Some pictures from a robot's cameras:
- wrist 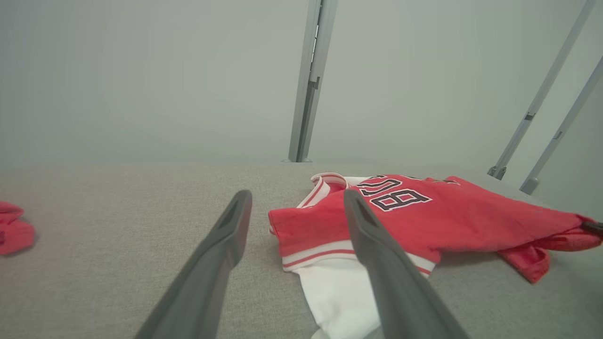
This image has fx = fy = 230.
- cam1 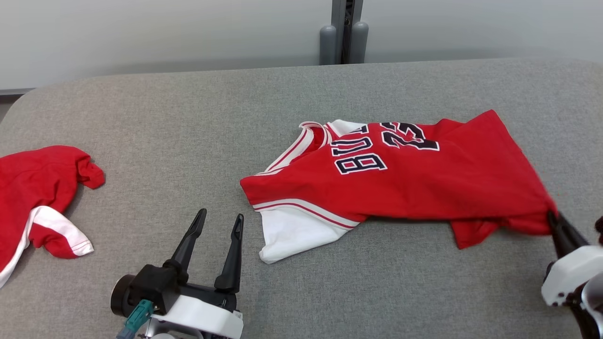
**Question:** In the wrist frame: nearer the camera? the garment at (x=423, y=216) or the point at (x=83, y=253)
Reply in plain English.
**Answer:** The point at (x=83, y=253), I think.

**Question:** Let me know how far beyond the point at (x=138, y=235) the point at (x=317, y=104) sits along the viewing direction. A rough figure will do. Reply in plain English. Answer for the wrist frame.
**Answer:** Depth difference is 0.47 meters.

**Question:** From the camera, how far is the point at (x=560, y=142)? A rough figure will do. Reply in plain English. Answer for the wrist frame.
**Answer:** That's 0.86 meters.

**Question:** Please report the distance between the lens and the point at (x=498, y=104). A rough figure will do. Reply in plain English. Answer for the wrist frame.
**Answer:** It's about 0.88 meters away.

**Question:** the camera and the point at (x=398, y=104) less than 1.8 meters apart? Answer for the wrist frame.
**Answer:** yep

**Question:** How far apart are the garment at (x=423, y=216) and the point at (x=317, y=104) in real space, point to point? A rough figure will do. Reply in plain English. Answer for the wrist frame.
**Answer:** My estimate is 0.52 meters.

